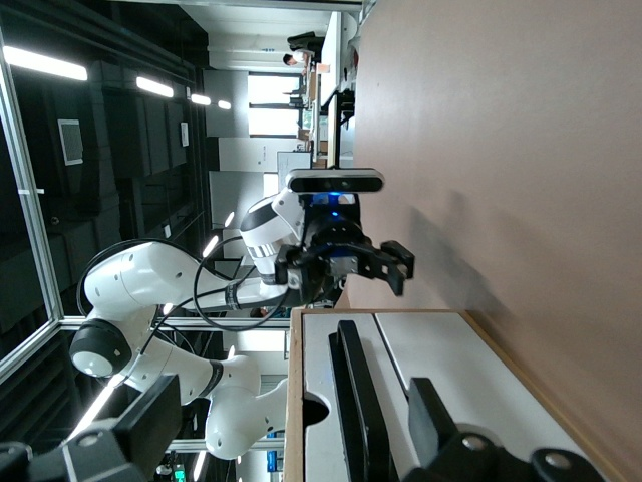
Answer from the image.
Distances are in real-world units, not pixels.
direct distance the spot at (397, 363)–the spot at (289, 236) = 271 mm.
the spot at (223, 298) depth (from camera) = 622 mm.
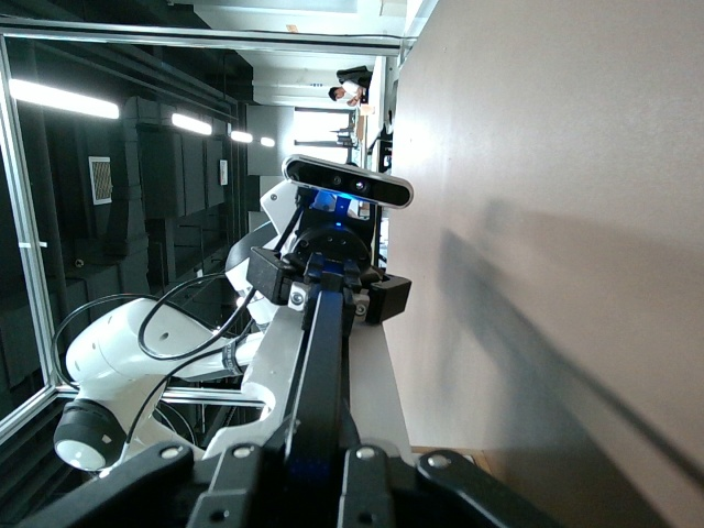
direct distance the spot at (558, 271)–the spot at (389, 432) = 162 mm.
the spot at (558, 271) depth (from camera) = 270 mm.
